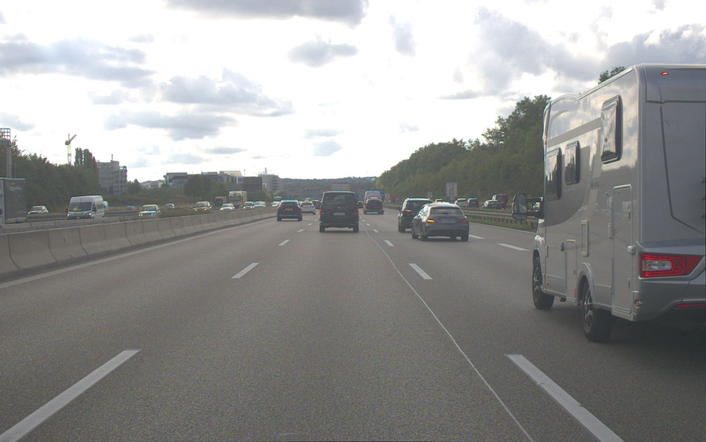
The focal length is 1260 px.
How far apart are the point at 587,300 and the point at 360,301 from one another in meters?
5.32

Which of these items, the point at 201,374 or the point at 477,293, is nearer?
the point at 201,374

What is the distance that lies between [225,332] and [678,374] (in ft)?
17.5

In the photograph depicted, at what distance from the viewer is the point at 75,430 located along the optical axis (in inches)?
328

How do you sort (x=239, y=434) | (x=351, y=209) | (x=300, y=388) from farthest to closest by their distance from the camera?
(x=351, y=209) > (x=300, y=388) > (x=239, y=434)

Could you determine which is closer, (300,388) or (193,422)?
(193,422)

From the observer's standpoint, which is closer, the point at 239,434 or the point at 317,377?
the point at 239,434

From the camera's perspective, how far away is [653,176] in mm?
10799

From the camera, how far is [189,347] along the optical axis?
42.1 ft

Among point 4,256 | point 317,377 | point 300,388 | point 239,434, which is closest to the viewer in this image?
point 239,434

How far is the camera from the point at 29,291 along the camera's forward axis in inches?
806

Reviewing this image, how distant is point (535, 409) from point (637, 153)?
3359 millimetres

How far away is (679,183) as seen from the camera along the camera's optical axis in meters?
10.1

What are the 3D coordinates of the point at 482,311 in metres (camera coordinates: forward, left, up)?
(16.96, -1.78, -1.27)

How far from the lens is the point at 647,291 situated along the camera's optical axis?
36.6ft

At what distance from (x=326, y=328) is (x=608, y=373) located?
4.47 m

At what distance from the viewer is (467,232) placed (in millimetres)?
45968

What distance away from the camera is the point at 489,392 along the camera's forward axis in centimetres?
998

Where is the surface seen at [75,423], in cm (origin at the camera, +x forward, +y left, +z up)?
(861, 188, -140)

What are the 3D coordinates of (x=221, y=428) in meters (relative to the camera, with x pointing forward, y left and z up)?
(8.37, 0.86, -1.40)

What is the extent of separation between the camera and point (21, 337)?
13852 millimetres

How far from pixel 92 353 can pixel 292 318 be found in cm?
399

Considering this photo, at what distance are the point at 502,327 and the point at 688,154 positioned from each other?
17.1 feet
